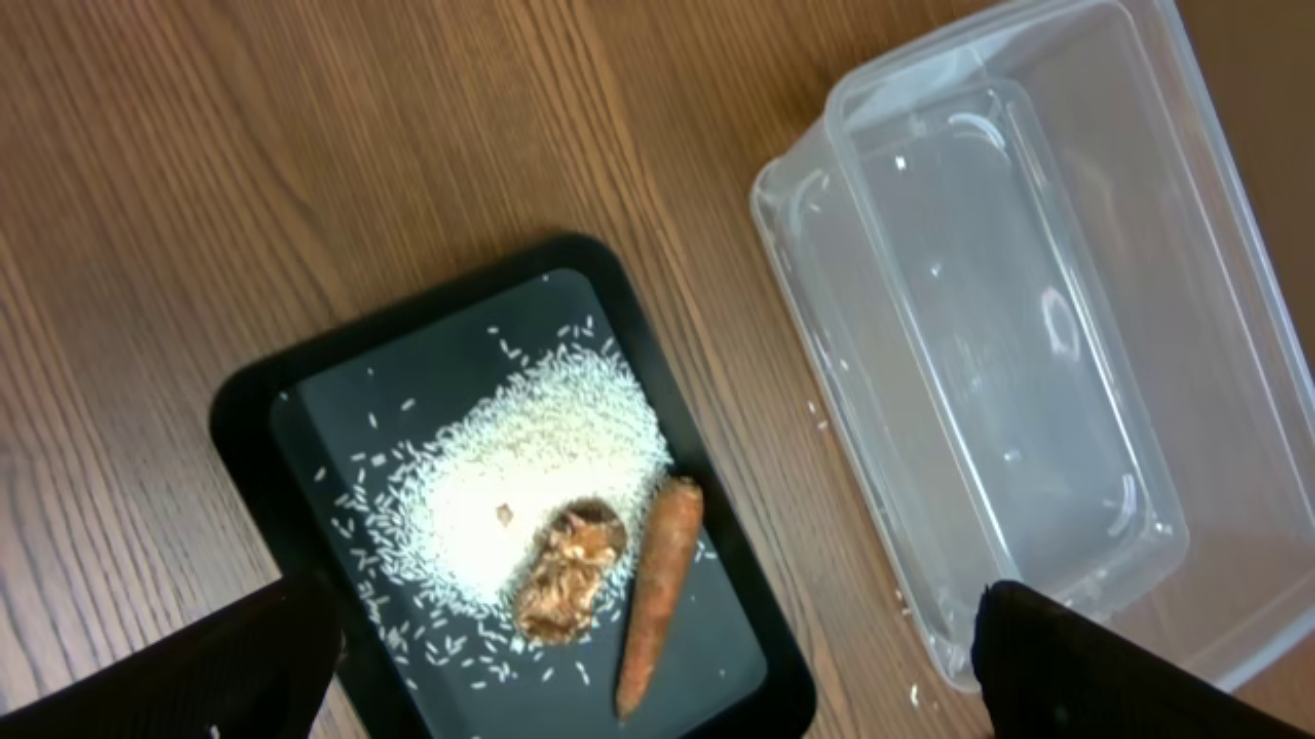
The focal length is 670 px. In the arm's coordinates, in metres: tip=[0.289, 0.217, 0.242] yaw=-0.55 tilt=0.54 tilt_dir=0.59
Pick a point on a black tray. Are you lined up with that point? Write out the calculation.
Black tray: pixel (418, 352)
Where the gripper would land: (538, 455)
Error right in the picture ≈ -0.058 m
Error up in the picture ≈ 0.050 m
Picture right, in the arm's axes = (cos(yaw), sin(yaw)) = (cos(-0.55), sin(-0.55)) = (0.853, -0.523)
Picture up, in the arm's axes = (-sin(yaw), cos(yaw)) = (0.523, 0.853)
Move = error right · picture right + error up · picture up = -0.058 · (0.853, -0.523) + 0.050 · (0.523, 0.853) = (-0.023, 0.073) m
Target = tip + move = (0.289, 0.217) + (-0.023, 0.073) = (0.266, 0.290) m
Distance to move = √((-0.023)² + 0.073²) = 0.077 m
Lined up (within 0.02 m)? 0.077 ≥ 0.02, so no
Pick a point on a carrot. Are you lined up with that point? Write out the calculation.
Carrot: pixel (679, 501)
Where the gripper would land: (538, 455)
Error right in the picture ≈ 0.067 m
Error up in the picture ≈ -0.021 m
Picture right, in the arm's axes = (cos(yaw), sin(yaw)) = (cos(-0.55), sin(-0.55)) = (0.853, -0.523)
Picture up, in the arm's axes = (-sin(yaw), cos(yaw)) = (0.523, 0.853)
Move = error right · picture right + error up · picture up = 0.067 · (0.853, -0.523) + (-0.021) · (0.523, 0.853) = (0.046, -0.053) m
Target = tip + move = (0.289, 0.217) + (0.046, -0.053) = (0.335, 0.164) m
Distance to move = √(0.046² + (-0.053)²) = 0.070 m
Lined up (within 0.02 m)? 0.070 ≥ 0.02, so no
